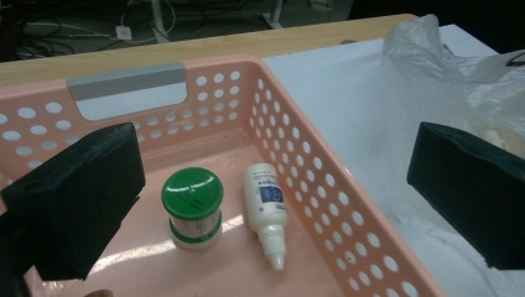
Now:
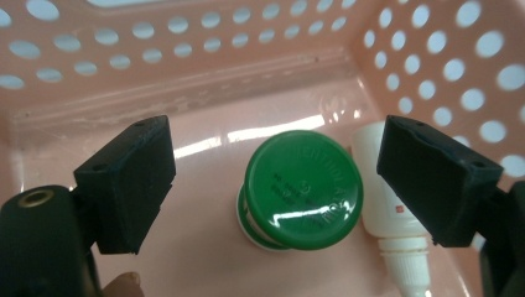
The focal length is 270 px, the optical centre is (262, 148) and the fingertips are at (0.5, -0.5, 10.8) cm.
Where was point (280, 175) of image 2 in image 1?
[180, 189]
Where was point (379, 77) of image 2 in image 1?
[260, 142]
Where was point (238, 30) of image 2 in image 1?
[170, 125]
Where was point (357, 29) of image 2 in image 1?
[245, 117]
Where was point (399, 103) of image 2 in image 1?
[270, 155]
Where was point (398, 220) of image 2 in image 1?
[261, 216]
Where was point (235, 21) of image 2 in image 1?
[167, 121]
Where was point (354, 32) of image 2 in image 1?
[244, 120]
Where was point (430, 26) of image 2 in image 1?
[268, 112]
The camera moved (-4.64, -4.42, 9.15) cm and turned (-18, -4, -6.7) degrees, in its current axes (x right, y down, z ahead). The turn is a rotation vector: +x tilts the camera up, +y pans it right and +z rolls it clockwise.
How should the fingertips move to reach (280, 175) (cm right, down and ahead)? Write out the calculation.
Match in image 1: (180, 189)
Lens distortion: small
Corrected for the turn = (180, 189) rotated by (18, 4, 6.7) degrees = (201, 95)
Disparity in y = 95 − 175 = -80 px
Pixels from centre = 95 − 148 = -53 px
Depth = (focal length × move down − pixels from centre × move ahead) / disparity = (270 × (-4.42) − (-53) × 9.15) / (-80) = (-1193.4 − (-484.95)) / (-80) = -708.45 / (-80) = 8.9 cm
Right of the camera = (x − centre x) × depth / focal length = (280 − 262) × 8.9 / 270 = 0.6 cm
Down from the camera = (y − centre y) × depth / focal length = (175 − 148) × 8.9 / 270 = 0.9 cm
From the fingertips = (right, down, depth) − fingertips = (0.6, 0.9, 8.9) − (0.5, -0.5, 10.8) = (0.1, 1.4, -1.9) cm
Is that point where the fingertips would close? yes
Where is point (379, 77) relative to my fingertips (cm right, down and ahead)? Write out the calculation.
Match in image 1: (260, 142)
Lens distortion: small
Corrected for the turn = (260, 142) rotated by (18, 4, 6.7) degrees = (285, 55)
Disparity in x = 285 − 379 = -94 px
Pixels from centre = 285 − 262 = 23 px
Depth = (focal length × move right − pixels from centre × move ahead) / disparity = (270 × (-4.64) − 23 × 9.15) / (-94) = (-1252.8 − 210.45) / (-94) = -1463.25 / (-94) = 15.6 cm
Right of the camera = (x − centre x) × depth / focal length = (379 − 262) × 15.6 / 270 = 6.8 cm
Down from the camera = (y − centre y) × depth / focal length = (77 − 148) × 15.6 / 270 = -4.1 cm
From the fingertips = (right, down, depth) − fingertips = (6.8, -4.1, 15.6) − (0.5, -0.5, 10.8) = (6.3, -3.6, 4.8) cm
Is that point where the fingertips would close? no
